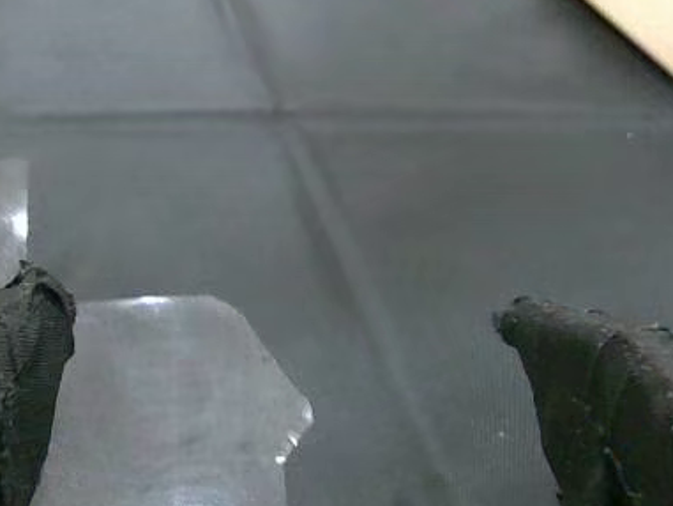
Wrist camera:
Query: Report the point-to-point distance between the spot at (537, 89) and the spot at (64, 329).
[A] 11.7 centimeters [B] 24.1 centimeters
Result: [B] 24.1 centimeters
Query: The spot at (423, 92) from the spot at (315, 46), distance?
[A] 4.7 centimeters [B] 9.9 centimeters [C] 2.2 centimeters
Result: [A] 4.7 centimeters
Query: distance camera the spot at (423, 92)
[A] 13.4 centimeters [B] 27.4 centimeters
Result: [B] 27.4 centimeters
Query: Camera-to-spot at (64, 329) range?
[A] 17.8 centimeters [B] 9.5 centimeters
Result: [B] 9.5 centimeters
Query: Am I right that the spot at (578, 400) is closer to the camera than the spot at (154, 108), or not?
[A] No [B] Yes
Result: [B] Yes
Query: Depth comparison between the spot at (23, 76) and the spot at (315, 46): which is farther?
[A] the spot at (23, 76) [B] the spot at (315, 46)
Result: [B] the spot at (315, 46)
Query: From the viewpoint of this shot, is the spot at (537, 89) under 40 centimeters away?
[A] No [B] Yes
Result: [B] Yes
